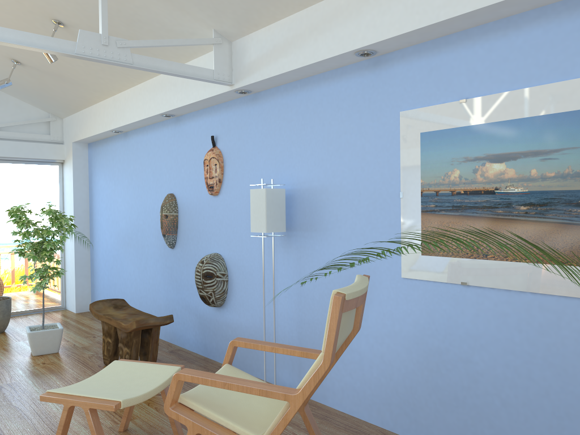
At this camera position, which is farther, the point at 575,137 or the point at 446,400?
the point at 446,400

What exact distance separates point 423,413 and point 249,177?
2.10 m

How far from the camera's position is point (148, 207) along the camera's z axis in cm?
527

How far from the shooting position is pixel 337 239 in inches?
127

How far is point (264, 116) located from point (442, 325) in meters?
2.00

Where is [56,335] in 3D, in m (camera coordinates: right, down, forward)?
(-2.15, 1.08, 4.63)

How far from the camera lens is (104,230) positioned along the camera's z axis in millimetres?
6209

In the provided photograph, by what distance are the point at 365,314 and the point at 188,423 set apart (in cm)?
130

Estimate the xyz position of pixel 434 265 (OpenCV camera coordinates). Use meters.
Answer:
(0.77, 0.26, 2.68)

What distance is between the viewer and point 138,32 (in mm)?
3945

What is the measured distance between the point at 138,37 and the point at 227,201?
1496mm

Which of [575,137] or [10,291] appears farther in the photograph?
[10,291]

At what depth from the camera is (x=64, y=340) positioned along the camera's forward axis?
511cm

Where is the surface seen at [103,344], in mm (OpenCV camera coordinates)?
(-1589, 1086, 4291)

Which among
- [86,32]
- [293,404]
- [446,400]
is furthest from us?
[86,32]

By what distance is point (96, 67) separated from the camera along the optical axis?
480 cm

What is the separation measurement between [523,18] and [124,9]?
9.00ft

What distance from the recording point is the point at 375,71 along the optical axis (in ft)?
9.74

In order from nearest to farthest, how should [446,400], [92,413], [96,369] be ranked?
[92,413] → [446,400] → [96,369]

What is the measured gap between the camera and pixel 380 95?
2.94 meters

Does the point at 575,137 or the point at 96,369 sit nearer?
the point at 575,137

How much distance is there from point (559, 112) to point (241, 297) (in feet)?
8.74

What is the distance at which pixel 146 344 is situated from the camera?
4066mm
